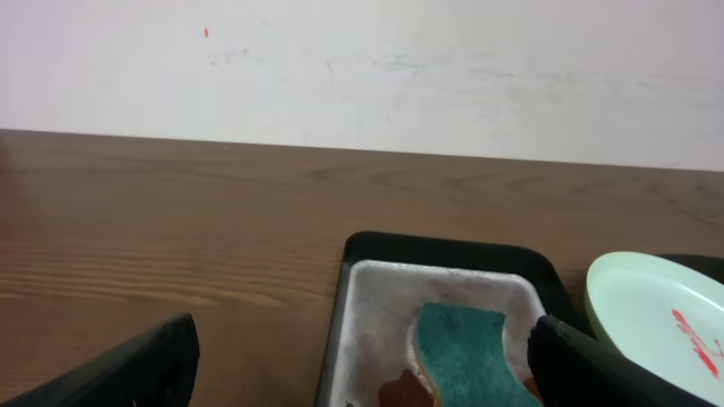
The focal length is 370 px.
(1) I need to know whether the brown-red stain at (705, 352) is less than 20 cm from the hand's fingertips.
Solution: nope
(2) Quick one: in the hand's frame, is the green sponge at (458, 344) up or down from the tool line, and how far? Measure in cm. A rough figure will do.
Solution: 13 cm down
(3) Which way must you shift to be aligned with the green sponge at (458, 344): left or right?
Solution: right
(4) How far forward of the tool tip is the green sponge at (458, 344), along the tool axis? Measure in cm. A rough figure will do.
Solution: about 12 cm
